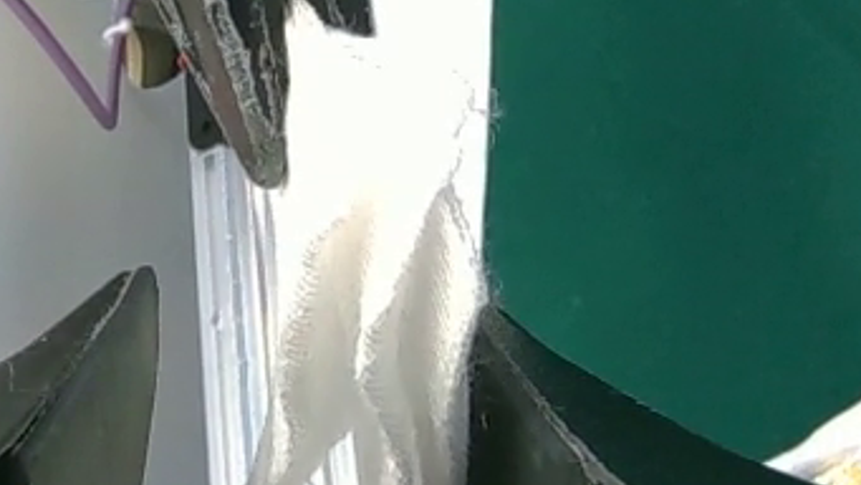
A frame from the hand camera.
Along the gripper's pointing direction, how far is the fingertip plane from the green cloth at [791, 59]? 0.135m forward.
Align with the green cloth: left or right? It's right for the green cloth.
